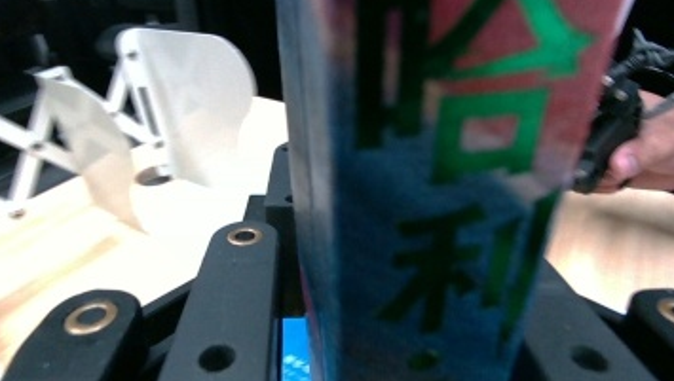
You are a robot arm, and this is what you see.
the red book at pixel (447, 175) observed depth ... 3.9 cm.
camera proximity the surface at (411, 311) vs the surface at (52, 256) ... The surface at (411, 311).
distance from camera to the surface at (640, 237) ... 37.7 cm.
depth to the surface at (213, 38) ... 33.4 cm.
the surface at (583, 357) depth ... 5.5 cm.
the surface at (213, 38) distance from the surface at (411, 311) ... 33.6 cm.
the surface at (335, 145) depth (from camera) ... 3.7 cm.
the surface at (640, 237) ↔ the red book at pixel (447, 175) distance ... 42.9 cm.
